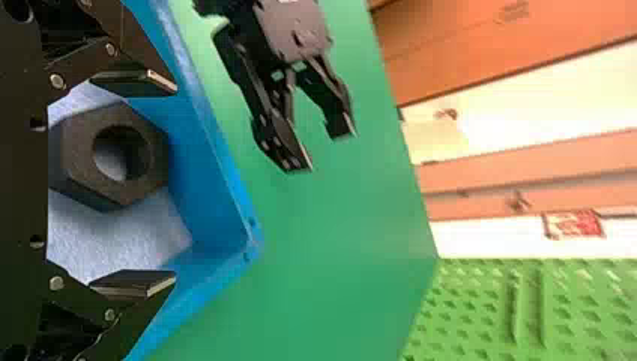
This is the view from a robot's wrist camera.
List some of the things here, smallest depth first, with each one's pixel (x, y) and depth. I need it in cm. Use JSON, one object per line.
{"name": "black hex nut", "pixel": [72, 170], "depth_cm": 25.3}
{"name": "green textured mat", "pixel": [344, 271], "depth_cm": 63.7}
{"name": "green textured mat", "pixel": [480, 310], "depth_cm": 81.2}
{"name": "orange wooden drawer", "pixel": [601, 191], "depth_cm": 135.0}
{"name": "orange wooden drawer", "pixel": [610, 152], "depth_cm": 161.1}
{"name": "orange wooden drawer", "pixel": [430, 48], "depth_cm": 246.7}

